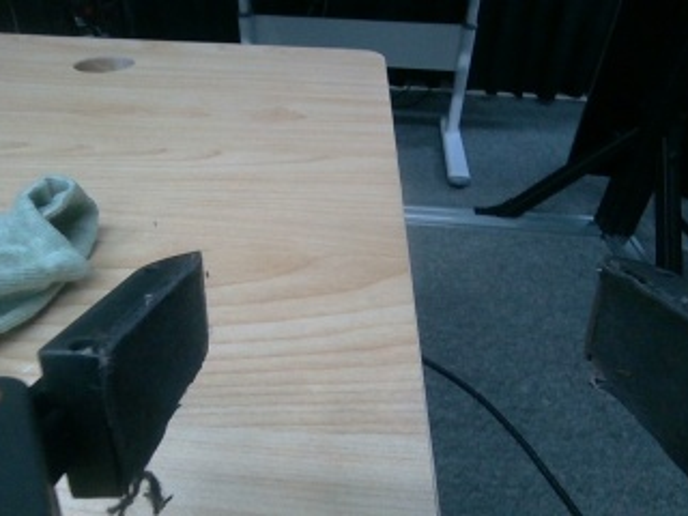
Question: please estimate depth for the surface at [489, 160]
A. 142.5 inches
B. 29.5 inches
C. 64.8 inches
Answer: C.

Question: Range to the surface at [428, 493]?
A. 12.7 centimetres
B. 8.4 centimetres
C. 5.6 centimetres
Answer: A.

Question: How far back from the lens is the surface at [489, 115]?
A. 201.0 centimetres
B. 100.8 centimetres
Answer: A.

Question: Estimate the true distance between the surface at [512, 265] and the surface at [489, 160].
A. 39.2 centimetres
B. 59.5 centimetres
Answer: B.

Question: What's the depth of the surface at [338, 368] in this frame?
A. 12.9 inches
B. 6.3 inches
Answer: B.

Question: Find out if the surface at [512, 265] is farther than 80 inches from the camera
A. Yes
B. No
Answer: B.

